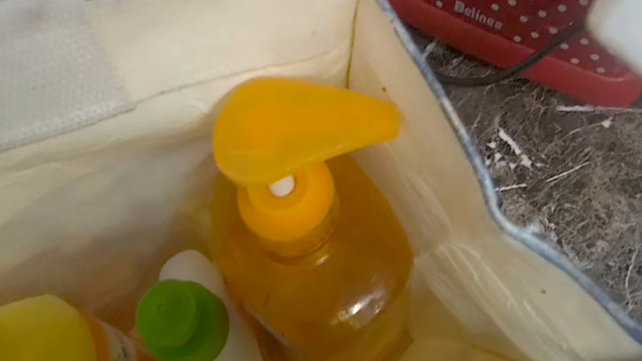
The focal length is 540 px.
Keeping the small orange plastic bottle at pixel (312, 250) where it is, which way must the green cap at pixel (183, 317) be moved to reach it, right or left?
right
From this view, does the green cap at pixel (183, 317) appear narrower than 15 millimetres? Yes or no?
No.
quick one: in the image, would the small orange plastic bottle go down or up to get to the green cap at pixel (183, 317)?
down
